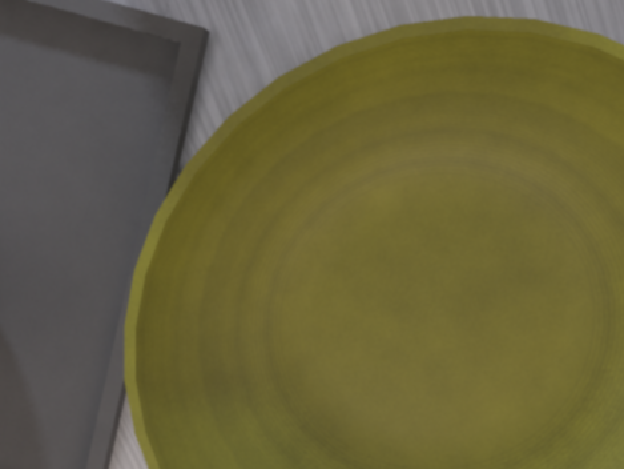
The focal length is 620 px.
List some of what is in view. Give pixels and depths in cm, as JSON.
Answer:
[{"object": "tray", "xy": [29, 212], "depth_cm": 18.7}, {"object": "bowl", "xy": [437, 301], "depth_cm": 19.2}]

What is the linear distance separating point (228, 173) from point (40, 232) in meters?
0.069

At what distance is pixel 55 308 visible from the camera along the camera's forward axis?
0.633 ft

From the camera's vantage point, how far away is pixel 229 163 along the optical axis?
0.158 meters

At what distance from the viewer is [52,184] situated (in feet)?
0.607

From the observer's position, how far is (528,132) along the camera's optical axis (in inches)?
6.81

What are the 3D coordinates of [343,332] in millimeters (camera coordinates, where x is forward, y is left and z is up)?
(194, -10, -30)

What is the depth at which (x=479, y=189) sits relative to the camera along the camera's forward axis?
0.185 meters

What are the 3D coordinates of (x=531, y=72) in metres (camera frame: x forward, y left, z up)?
(0.157, -0.055, 0.040)

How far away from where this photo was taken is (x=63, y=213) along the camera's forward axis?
0.613ft

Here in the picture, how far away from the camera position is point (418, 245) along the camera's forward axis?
0.619 feet

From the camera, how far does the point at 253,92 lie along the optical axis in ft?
0.600
